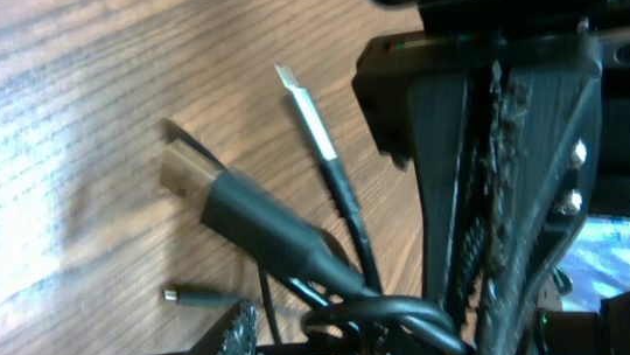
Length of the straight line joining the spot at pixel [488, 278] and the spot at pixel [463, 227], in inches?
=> about 0.6 inches
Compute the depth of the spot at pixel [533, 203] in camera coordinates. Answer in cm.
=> about 9.0 centimeters
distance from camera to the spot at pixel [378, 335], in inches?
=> about 2.9 inches
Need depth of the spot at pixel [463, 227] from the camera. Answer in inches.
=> about 3.9 inches
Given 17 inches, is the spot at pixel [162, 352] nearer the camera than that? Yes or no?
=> yes
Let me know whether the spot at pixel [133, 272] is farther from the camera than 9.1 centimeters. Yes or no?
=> yes
